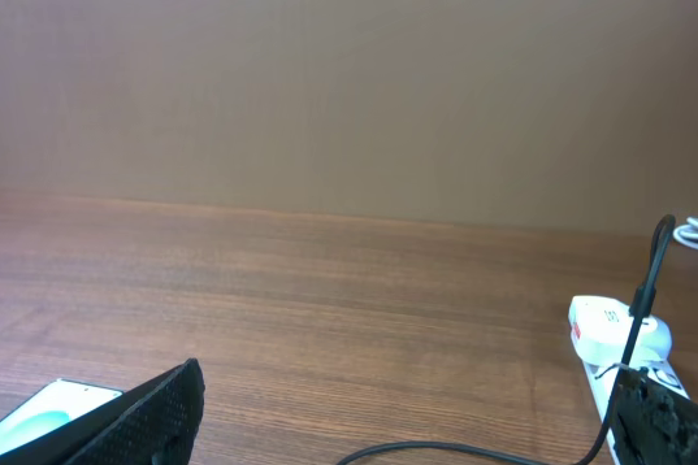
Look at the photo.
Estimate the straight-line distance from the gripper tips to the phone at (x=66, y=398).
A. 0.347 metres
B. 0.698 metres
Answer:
A. 0.347 metres
